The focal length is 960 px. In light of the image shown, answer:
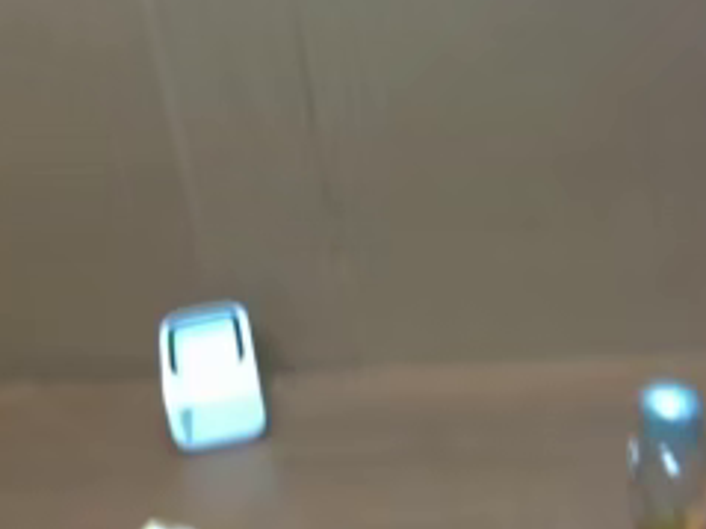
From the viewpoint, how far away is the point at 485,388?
920mm

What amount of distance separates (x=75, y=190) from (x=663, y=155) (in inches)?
22.27

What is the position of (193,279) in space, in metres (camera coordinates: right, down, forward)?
(-0.169, 0.015, 0.997)

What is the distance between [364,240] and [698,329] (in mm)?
306

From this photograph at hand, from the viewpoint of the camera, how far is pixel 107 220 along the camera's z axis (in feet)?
3.251

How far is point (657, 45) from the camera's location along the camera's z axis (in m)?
0.826

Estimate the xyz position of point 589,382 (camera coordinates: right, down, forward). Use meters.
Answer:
(0.205, 0.105, 0.899)

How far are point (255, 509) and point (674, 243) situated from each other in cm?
43.0

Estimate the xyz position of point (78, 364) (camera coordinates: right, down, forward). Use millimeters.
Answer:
(-317, 116, 1072)

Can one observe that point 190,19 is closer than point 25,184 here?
Yes

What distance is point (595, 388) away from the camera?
89.4 centimetres

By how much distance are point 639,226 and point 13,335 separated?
0.680m

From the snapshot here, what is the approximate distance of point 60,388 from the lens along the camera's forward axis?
3.457ft

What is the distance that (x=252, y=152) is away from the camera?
929 mm

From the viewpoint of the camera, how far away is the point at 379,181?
0.917 m

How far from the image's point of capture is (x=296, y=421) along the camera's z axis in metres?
0.910

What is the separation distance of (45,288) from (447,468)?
50.0 centimetres

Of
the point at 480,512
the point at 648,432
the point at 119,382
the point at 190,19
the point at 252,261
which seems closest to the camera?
the point at 648,432

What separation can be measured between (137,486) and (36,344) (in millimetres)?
307

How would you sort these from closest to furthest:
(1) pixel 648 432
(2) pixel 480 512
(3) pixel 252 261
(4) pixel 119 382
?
(1) pixel 648 432 → (2) pixel 480 512 → (3) pixel 252 261 → (4) pixel 119 382

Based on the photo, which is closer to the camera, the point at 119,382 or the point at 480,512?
the point at 480,512

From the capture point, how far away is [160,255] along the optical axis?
0.996 metres
